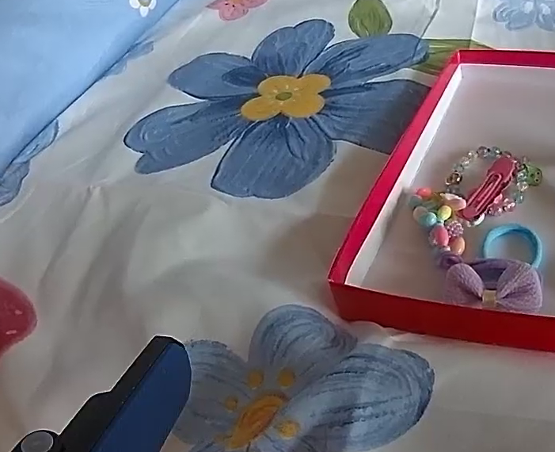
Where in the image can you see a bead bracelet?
(441, 216)

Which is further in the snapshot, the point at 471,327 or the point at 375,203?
the point at 375,203

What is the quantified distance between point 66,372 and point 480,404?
227mm

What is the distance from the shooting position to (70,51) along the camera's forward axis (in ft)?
1.628

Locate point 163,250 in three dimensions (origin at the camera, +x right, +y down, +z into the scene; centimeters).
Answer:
(-7.3, 1.6, 30.7)

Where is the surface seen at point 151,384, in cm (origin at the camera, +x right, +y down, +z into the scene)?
(-2.8, 3.3, 9.8)

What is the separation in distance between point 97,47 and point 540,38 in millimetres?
495

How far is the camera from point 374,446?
0.167 metres

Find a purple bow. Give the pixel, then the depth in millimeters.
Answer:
(488,281), 222 millimeters

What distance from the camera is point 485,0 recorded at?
1.550 feet

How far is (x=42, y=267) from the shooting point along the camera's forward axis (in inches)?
13.32

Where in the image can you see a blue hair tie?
[512,245]

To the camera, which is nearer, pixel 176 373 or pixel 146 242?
pixel 176 373

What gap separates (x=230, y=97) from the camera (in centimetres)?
45.0

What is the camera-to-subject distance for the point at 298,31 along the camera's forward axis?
0.515m

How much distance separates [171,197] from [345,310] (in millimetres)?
167

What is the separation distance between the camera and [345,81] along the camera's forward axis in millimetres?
427

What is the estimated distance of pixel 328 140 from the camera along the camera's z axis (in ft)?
1.214

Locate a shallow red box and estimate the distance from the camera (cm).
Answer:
[549, 337], 18.2 cm

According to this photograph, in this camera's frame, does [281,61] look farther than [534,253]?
Yes

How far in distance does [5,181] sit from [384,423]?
0.412 meters
